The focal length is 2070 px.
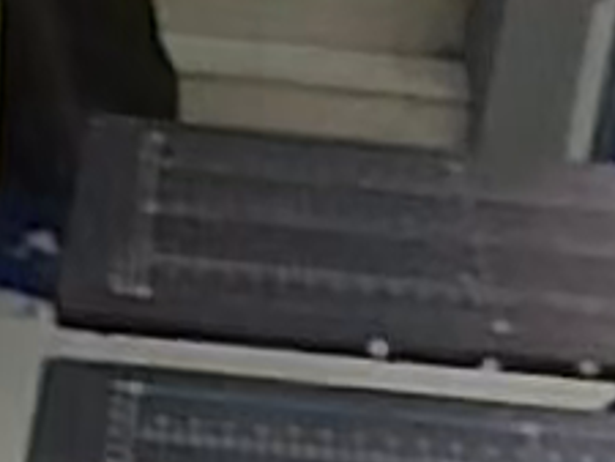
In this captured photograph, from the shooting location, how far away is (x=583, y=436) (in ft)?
4.140

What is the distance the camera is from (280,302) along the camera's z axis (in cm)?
138.2

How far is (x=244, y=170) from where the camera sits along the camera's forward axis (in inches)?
62.79

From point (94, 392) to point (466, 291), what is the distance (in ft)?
0.953

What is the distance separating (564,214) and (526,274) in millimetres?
107

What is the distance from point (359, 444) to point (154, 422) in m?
0.121

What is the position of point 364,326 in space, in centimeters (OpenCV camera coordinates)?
(3.8, 6.3, 136.7)

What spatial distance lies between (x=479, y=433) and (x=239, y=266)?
0.853ft

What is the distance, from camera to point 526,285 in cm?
144.4

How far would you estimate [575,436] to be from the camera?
1.260 m

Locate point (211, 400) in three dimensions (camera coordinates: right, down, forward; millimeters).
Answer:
(-56, 99, 1211)

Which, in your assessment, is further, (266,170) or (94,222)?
(266,170)

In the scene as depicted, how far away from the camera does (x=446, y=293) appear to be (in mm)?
1394

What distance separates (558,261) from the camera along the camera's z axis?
1519 millimetres

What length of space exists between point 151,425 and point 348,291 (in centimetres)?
23.1

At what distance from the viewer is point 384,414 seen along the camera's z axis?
1264mm

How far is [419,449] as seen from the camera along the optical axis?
1.220m

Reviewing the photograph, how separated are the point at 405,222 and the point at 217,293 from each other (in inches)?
7.33

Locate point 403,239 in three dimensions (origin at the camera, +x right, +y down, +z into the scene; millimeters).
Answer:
(70, 6, 1524)
